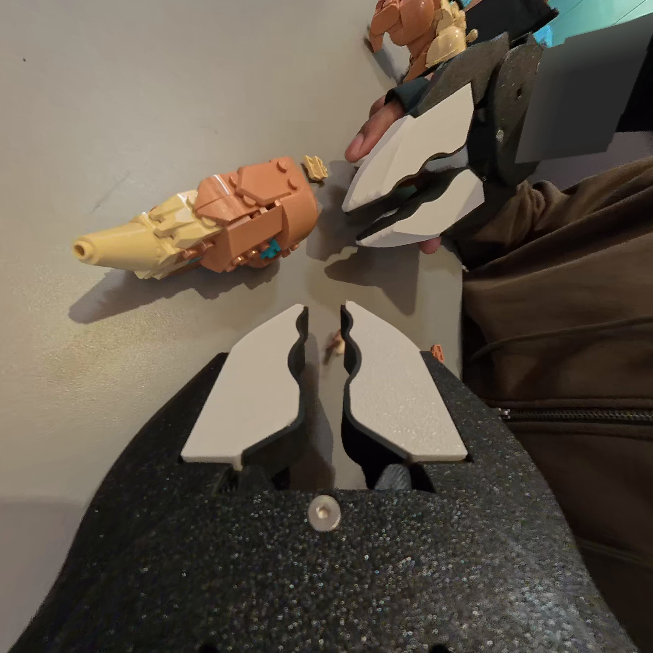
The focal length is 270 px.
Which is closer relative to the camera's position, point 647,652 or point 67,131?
point 67,131

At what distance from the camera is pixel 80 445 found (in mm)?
92

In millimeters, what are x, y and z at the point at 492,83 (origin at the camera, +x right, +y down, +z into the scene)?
(92, -134, 151)

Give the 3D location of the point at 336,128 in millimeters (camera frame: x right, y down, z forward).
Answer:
(9, -173, 239)

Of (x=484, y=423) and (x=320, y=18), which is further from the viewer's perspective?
(x=320, y=18)

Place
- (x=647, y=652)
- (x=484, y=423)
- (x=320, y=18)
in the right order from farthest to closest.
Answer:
1. (x=320, y=18)
2. (x=647, y=652)
3. (x=484, y=423)

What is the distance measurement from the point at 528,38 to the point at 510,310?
200 mm

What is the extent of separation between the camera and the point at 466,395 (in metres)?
0.078

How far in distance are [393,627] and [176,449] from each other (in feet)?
0.175

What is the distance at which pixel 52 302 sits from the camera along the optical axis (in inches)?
3.80

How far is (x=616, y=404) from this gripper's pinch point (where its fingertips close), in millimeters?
220

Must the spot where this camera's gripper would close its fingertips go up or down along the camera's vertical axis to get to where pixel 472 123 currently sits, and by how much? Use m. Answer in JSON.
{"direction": "up", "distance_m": 0.112}

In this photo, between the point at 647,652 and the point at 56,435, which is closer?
the point at 56,435

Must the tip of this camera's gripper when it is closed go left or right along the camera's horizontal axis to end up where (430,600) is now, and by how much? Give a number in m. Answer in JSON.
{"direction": "right", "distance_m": 0.016}

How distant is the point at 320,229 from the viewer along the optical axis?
7.69 inches

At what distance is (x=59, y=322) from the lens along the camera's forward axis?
0.096 metres

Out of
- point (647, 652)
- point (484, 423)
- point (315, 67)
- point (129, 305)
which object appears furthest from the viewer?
point (315, 67)

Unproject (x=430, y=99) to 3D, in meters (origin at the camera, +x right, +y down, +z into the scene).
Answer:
(0.053, -0.117, 0.141)

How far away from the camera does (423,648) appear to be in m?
0.036

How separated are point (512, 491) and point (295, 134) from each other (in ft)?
0.777

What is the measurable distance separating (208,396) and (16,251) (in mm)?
87

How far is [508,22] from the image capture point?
0.692m

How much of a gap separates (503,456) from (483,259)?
339mm

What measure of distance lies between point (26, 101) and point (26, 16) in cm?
4.2

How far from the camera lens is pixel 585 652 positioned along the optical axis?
0.036 meters

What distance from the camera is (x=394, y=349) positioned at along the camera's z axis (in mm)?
96

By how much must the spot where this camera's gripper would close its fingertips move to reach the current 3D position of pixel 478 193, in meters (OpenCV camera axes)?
(0.099, -0.077, 0.034)
